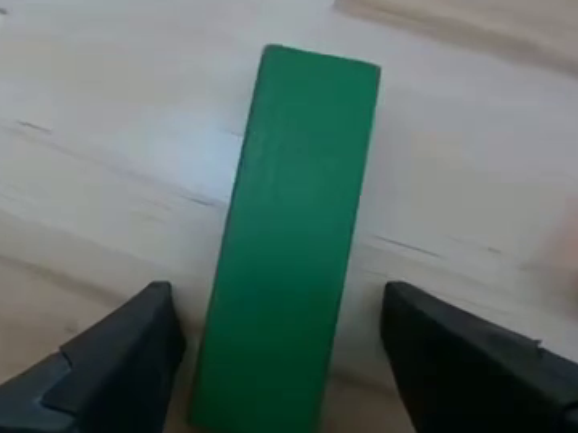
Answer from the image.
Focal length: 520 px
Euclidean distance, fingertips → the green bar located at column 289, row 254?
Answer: The green bar located at column 289, row 254 is 2.5 centimetres away.
